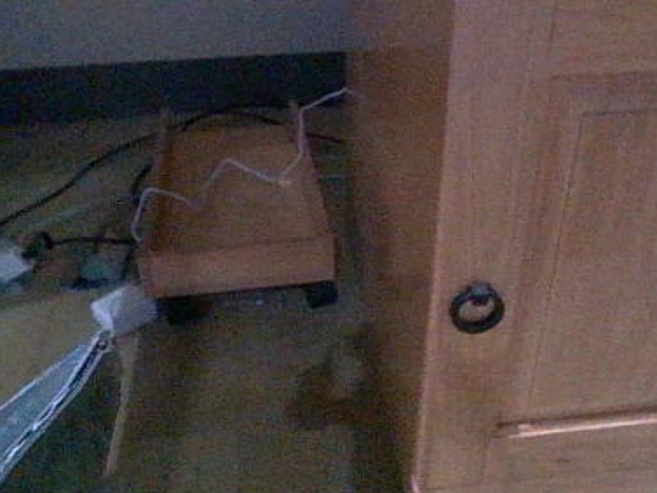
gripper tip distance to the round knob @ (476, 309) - 0.423 metres
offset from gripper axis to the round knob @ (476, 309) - right: 0.091 metres and down: 0.252 metres
